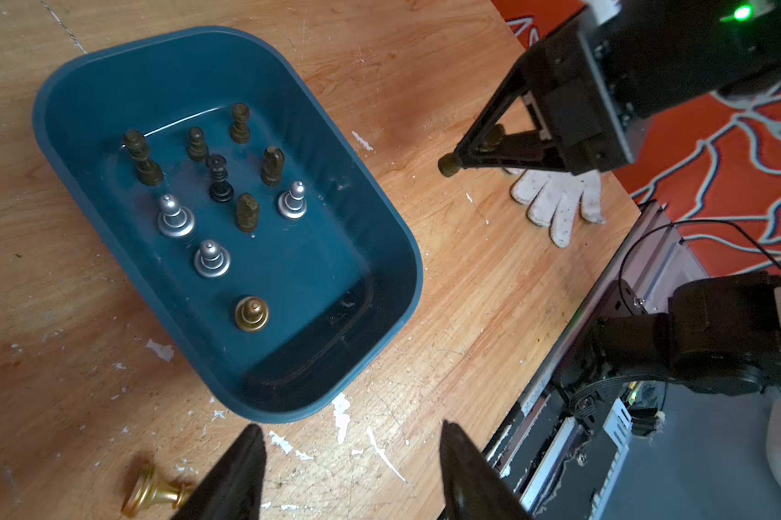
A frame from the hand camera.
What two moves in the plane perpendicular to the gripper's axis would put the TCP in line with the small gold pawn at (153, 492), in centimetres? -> left: 11.4 centimetres, then down: 10.4 centimetres
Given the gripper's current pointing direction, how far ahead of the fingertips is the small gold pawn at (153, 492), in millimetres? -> approximately 41 millimetres
